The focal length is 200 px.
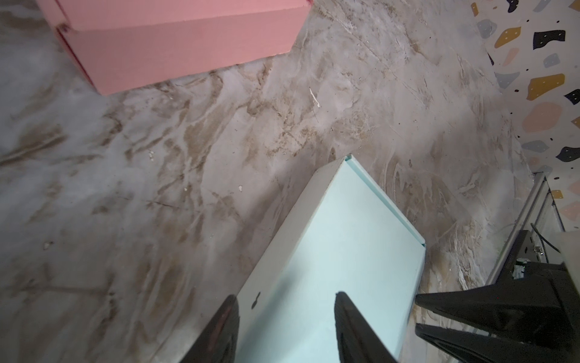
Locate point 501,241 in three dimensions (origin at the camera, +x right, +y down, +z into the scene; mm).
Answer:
(354, 77, 334)

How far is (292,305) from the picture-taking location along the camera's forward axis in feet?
0.368

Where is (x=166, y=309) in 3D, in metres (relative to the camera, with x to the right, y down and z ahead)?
(-0.072, 0.066, 0.122)

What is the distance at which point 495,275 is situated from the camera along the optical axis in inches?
12.21

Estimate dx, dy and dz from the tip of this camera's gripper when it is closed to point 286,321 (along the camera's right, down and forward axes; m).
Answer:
(0.001, 0.015, 0.015)

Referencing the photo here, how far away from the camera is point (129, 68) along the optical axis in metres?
0.115

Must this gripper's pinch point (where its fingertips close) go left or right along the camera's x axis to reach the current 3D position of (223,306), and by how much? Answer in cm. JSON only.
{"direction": "left", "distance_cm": 2.5}

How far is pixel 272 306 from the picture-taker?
108mm

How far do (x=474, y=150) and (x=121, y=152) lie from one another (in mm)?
461

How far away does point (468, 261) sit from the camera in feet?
0.919

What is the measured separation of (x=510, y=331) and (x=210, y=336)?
22.4cm

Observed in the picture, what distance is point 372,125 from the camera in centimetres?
22.8

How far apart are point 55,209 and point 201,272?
0.081 meters

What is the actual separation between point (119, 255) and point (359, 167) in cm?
16.1

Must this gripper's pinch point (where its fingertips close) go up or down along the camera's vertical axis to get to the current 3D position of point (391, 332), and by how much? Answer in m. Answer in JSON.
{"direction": "down", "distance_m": 0.042}

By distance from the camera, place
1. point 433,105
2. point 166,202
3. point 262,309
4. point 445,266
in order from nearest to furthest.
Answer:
point 262,309
point 166,202
point 445,266
point 433,105

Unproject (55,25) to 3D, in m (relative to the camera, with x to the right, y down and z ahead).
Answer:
(-0.095, -0.063, 0.084)

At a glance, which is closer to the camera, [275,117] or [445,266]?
[275,117]

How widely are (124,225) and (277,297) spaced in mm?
96

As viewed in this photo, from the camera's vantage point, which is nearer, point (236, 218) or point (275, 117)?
point (236, 218)

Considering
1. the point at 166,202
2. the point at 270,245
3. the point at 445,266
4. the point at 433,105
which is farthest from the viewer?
the point at 433,105

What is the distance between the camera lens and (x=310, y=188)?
16.3cm

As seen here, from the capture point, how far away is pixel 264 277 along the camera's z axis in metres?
0.124

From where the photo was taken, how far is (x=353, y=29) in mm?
235

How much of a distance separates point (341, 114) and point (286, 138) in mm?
72

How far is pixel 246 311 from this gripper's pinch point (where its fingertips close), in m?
0.032

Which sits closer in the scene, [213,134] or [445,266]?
[213,134]
